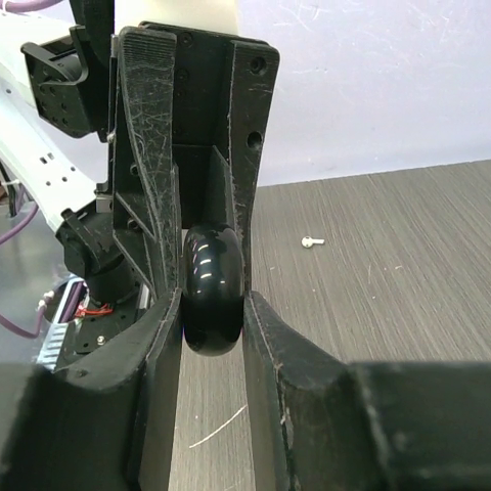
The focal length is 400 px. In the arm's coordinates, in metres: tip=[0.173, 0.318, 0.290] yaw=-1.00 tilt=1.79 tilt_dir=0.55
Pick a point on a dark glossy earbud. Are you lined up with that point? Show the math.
Dark glossy earbud: at (214, 294)
Going straight down, the gripper lands at: (212, 298)
Gap right in the picture ≈ 0.003 m
Gap up in the picture ≈ -0.016 m
Picture right, in the arm's axes = (cos(yaw), sin(yaw)) = (cos(-1.00), sin(-1.00)) = (0.540, -0.841)
Picture up, in the arm's axes = (-sin(yaw), cos(yaw)) = (0.841, 0.540)
Move = gap right × picture right + gap up × picture up = 0.003 × (0.540, -0.841) + (-0.016) × (0.841, 0.540) = (-0.012, -0.011) m
Target = tip + move = (0.173, 0.318) + (-0.012, -0.011) = (0.161, 0.307) m
Distance to move = √((-0.012)² + (-0.011)²) = 0.016 m
Lined up (within 0.02 m)? 0.016 < 0.02, so yes
